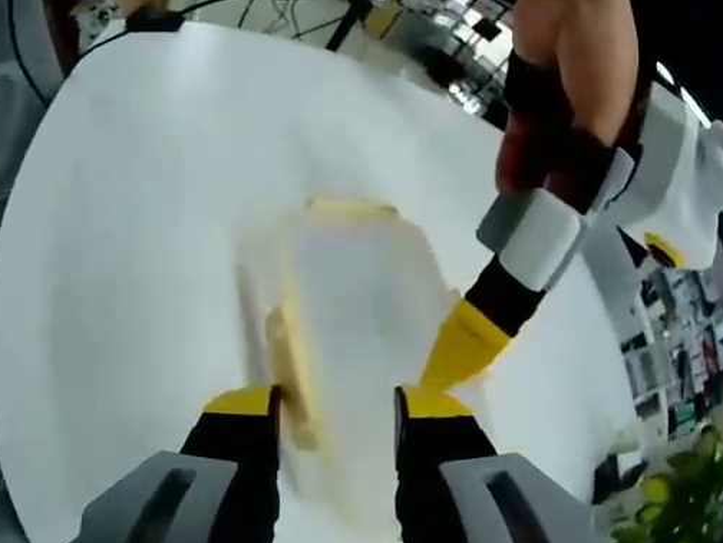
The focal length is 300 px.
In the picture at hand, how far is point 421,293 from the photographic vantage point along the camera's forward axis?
0.906ft

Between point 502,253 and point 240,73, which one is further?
point 240,73

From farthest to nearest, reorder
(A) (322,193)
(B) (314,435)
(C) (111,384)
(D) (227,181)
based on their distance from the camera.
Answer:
(A) (322,193) → (D) (227,181) → (B) (314,435) → (C) (111,384)

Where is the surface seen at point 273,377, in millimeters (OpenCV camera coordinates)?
(-53, 65, 173)

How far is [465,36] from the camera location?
3850 mm

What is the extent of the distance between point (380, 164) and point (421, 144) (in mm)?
140

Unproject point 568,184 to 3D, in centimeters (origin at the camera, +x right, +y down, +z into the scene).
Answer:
(7.9, -3.1, 9.3)

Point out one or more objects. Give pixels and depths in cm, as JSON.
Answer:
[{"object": "container", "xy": [359, 322], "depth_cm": 22.6}, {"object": "yellow latch", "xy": [291, 367], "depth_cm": 18.2}]

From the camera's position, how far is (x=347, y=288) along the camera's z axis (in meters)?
0.24

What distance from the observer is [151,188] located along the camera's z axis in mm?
179

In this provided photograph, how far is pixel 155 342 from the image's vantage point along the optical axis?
142 millimetres

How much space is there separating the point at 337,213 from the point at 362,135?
0.513 feet

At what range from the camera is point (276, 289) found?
0.20 meters

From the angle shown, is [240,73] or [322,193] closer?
[322,193]

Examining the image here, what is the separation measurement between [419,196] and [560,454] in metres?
0.40

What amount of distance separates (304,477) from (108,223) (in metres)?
0.21

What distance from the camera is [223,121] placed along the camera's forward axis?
249mm

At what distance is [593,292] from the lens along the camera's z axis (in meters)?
0.68
